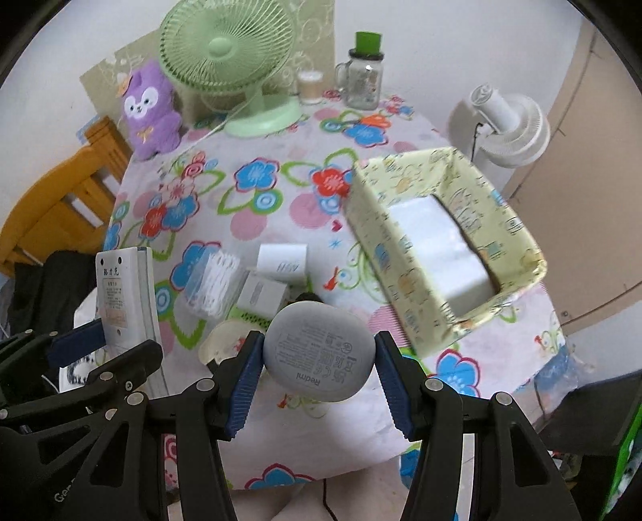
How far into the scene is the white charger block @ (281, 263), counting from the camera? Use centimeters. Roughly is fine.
~27cm

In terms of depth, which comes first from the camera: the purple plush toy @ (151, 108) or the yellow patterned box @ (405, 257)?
The yellow patterned box

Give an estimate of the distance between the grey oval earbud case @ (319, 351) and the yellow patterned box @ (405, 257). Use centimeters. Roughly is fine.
~13cm

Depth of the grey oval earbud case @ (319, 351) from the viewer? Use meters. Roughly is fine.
~0.10m

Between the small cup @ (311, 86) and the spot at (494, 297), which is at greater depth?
The small cup @ (311, 86)

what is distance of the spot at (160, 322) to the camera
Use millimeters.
~273mm

